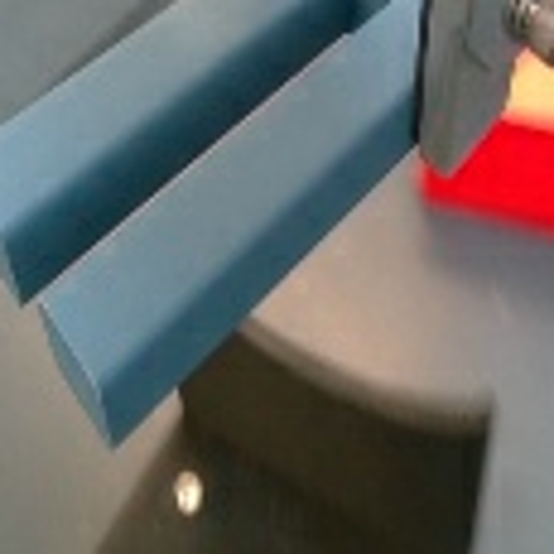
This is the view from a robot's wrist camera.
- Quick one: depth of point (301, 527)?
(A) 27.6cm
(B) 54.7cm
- A
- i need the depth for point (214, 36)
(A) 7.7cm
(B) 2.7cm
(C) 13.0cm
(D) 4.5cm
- C
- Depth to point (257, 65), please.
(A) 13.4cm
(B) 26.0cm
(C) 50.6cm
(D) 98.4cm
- A
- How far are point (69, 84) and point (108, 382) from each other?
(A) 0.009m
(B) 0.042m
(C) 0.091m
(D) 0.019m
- B
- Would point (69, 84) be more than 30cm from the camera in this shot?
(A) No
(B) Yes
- A
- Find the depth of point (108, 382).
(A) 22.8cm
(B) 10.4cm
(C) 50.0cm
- B
